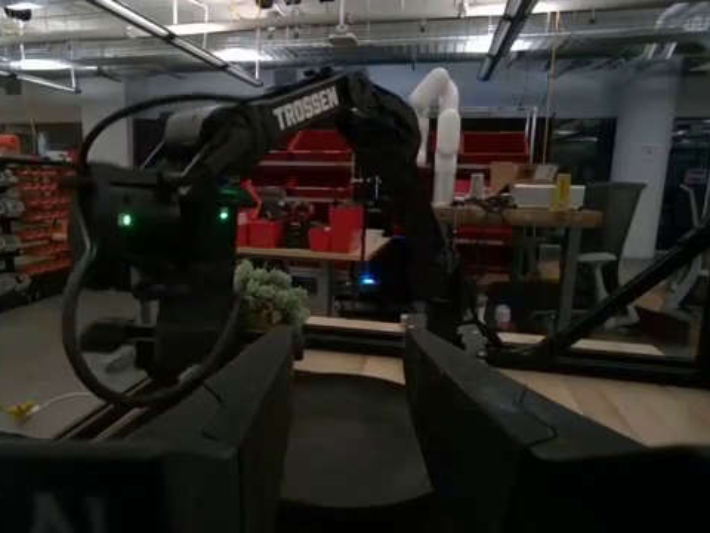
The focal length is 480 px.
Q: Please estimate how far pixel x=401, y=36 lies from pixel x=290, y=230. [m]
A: 2.94 meters
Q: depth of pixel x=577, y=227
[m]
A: 2.02 meters
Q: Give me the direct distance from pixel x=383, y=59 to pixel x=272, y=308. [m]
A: 4.66 meters
